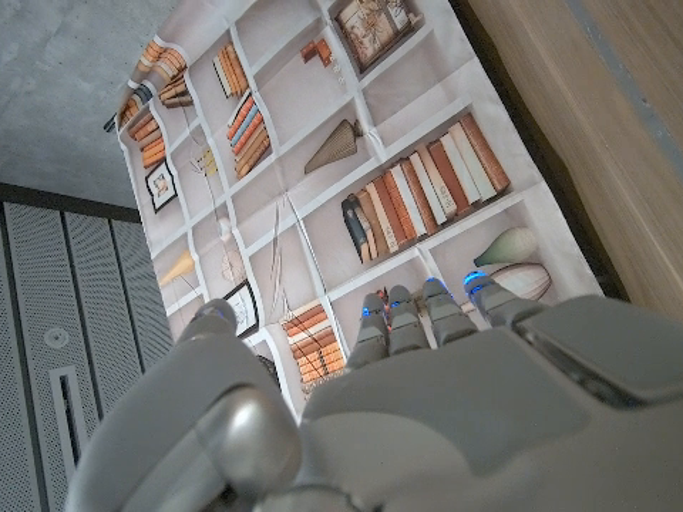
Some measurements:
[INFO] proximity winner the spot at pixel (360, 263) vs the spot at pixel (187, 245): spot at pixel (360, 263)
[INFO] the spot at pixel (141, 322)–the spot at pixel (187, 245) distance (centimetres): 87.7
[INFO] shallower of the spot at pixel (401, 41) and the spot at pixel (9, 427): spot at pixel (401, 41)
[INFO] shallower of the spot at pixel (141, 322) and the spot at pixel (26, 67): spot at pixel (26, 67)
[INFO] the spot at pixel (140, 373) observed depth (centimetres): 128.2
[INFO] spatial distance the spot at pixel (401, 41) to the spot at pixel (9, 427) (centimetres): 144.6
